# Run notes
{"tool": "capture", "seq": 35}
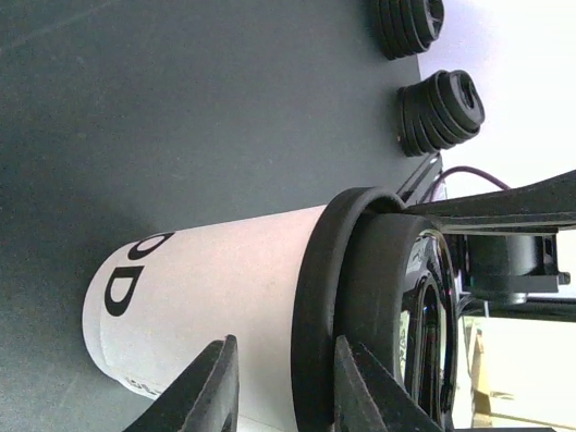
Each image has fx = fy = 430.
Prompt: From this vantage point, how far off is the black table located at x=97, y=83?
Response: About 17.2 centimetres

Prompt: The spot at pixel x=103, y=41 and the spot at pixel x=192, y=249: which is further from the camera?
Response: The spot at pixel x=103, y=41

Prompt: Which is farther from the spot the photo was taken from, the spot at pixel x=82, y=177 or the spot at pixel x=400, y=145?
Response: The spot at pixel x=400, y=145

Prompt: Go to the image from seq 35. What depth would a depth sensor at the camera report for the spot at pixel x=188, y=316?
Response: About 12.2 centimetres

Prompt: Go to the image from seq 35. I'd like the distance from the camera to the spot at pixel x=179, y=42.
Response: About 21.2 centimetres

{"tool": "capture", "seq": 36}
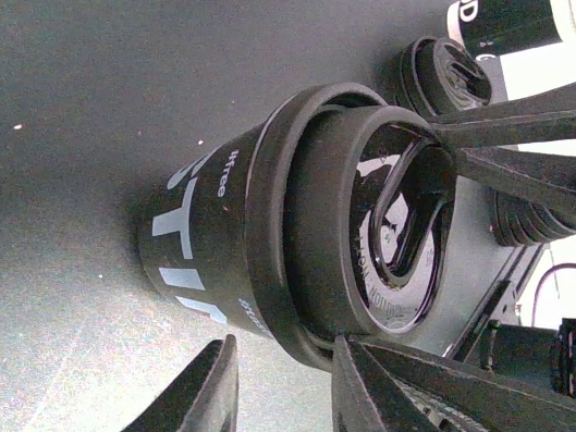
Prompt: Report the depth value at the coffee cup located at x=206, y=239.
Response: About 12.1 centimetres

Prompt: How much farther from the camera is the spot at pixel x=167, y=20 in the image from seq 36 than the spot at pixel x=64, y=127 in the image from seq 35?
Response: 3.9 centimetres

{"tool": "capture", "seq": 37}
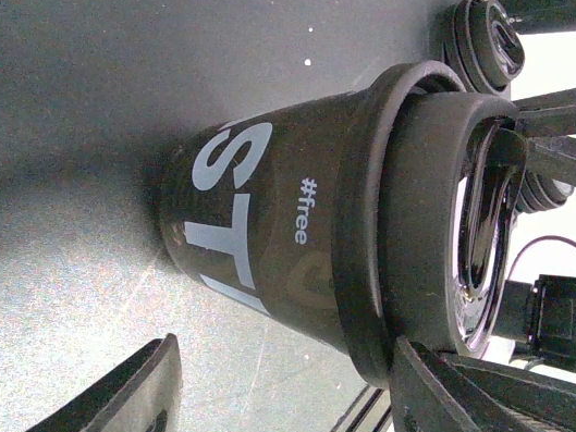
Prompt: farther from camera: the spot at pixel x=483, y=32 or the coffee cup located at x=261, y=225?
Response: The spot at pixel x=483, y=32

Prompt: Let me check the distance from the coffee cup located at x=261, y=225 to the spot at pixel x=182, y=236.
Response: About 4.3 centimetres

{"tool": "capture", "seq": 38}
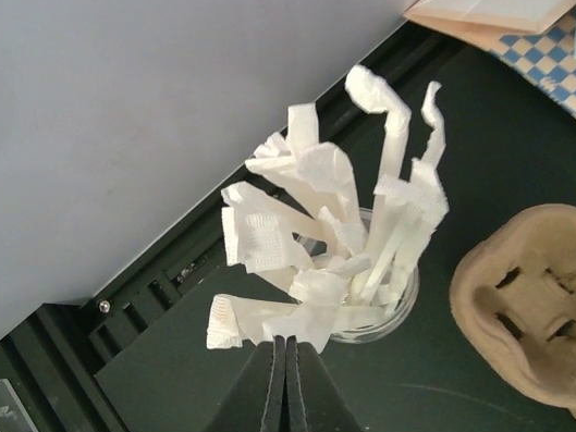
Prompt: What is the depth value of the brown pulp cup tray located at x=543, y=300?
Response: About 28.8 centimetres

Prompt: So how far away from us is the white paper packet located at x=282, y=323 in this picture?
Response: About 11.6 centimetres

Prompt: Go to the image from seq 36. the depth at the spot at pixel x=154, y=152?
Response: About 18.9 centimetres

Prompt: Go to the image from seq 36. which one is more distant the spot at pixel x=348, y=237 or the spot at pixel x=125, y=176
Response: The spot at pixel x=125, y=176

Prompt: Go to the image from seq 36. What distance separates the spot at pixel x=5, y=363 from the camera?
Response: About 14.3 centimetres

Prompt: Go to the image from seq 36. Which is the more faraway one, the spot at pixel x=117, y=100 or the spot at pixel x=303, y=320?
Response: The spot at pixel x=117, y=100

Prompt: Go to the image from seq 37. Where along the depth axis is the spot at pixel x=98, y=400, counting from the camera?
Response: About 6.4 centimetres

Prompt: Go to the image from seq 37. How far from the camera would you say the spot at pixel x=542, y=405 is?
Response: About 8.4 centimetres

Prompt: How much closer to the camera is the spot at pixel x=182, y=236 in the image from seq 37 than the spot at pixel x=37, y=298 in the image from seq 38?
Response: 20.6 centimetres

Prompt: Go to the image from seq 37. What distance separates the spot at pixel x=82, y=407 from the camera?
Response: About 6.1 centimetres

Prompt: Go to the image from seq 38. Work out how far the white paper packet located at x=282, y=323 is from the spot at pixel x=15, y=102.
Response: About 17.8 centimetres

